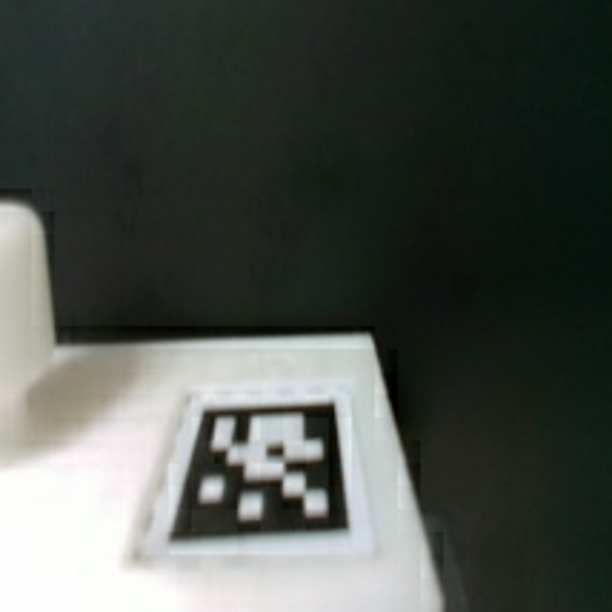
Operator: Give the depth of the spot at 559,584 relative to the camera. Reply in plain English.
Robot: The spot at 559,584 is at a depth of 97 mm.
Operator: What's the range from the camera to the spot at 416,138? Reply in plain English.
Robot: The spot at 416,138 appears at a camera distance of 81 mm.
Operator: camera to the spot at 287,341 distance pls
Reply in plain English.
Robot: Measured from the camera, the spot at 287,341 is 86 mm away.
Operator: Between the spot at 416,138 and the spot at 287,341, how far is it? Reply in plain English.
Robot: The 3D distance between the spot at 287,341 and the spot at 416,138 comes to 32 mm.
